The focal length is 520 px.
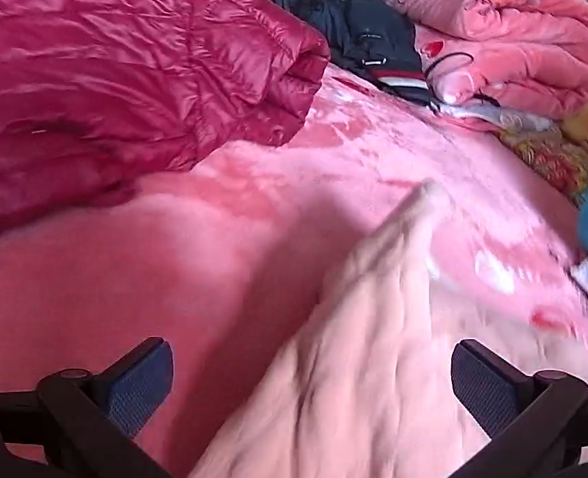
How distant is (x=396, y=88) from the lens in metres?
0.928

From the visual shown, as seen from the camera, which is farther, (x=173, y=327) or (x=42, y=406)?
(x=173, y=327)

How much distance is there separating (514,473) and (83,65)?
0.361 meters

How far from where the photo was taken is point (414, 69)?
924 mm

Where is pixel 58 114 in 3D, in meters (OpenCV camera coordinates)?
(-0.148, -0.077, 0.292)

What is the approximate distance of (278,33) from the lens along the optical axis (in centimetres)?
39.9

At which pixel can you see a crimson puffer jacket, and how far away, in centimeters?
(50, 46), 32.7 centimeters

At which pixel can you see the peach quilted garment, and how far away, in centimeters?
[362, 358], 22.2 centimeters

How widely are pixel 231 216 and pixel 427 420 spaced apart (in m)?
0.220

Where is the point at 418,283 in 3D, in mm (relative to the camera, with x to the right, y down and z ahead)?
(63, 23, 253)

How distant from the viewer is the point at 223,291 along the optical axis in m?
0.316

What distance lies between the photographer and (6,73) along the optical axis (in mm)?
293

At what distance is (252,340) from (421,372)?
0.349ft

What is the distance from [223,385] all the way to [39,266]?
0.398ft

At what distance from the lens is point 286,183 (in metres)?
0.457

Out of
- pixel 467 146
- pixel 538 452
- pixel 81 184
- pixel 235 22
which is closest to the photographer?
pixel 538 452

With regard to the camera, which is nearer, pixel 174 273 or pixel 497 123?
pixel 174 273

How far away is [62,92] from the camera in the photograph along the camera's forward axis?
305 mm

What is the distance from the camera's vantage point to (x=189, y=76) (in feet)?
1.264

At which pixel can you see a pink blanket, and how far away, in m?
[17,309], 0.234 m
